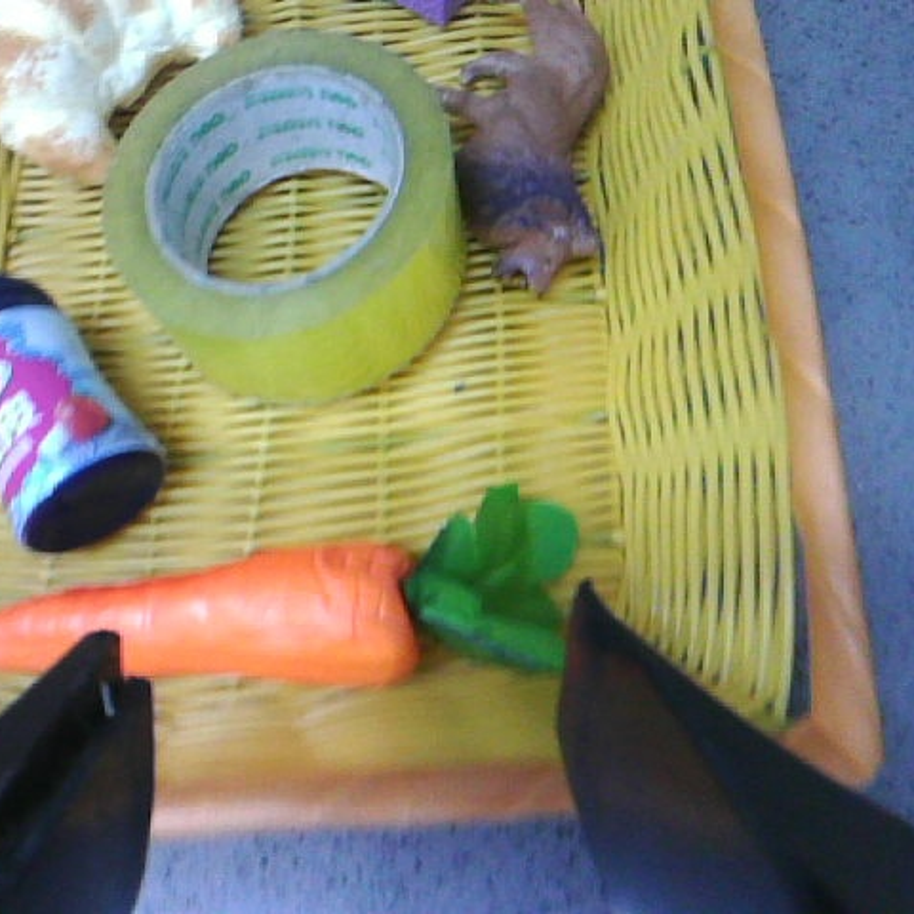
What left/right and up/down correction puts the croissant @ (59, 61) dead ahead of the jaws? left: 0.099 m, up: 0.077 m
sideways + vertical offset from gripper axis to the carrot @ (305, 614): left: 0.011 m, down: 0.060 m
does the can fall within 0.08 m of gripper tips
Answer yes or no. no
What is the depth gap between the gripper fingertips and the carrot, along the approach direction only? 0.117 m
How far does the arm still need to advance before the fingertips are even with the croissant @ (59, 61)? 0.255 m
